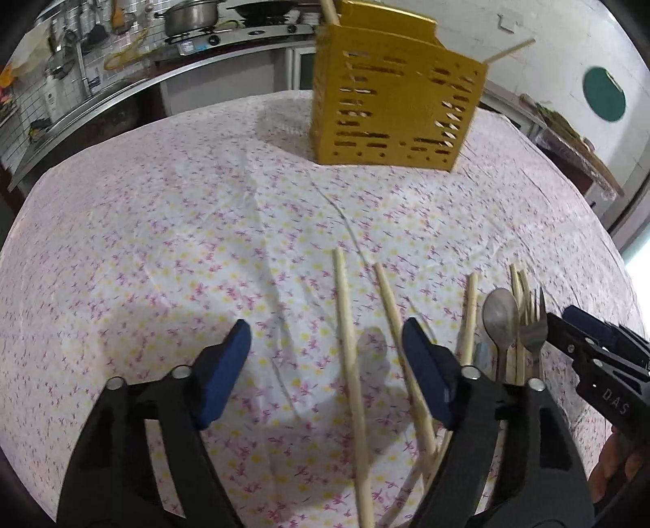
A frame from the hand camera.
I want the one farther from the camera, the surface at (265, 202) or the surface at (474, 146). The surface at (474, 146), by depth.
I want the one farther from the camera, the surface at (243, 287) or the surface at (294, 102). The surface at (294, 102), by depth.
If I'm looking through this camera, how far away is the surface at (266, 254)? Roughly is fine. I'd say 157 millimeters.
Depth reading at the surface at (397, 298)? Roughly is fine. 148 millimeters, roughly.
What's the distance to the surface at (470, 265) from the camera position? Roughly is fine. About 167 millimeters.
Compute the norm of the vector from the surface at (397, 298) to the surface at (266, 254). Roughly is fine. That's roughly 86 millimeters.
